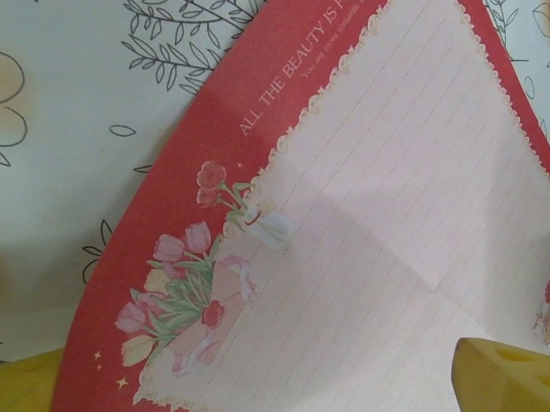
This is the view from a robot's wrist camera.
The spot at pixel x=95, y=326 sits 9.8 cm from the camera.
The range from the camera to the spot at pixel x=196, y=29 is 10.0 cm.
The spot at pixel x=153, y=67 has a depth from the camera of 9.6 cm.
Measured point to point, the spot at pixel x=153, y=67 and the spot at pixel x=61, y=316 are 6.7 cm apart.
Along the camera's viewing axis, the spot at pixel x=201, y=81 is 10.3 cm out.
